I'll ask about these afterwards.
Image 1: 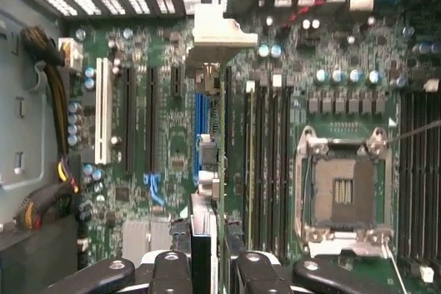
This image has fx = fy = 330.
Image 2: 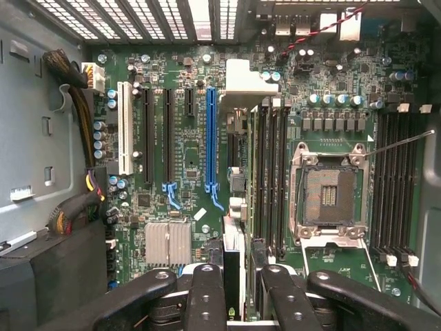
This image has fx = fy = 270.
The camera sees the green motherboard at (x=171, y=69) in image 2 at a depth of 25.9 centimetres.
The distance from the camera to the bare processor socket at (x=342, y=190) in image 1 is 26.4 centimetres.
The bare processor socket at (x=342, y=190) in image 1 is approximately 7.6 centimetres in width.
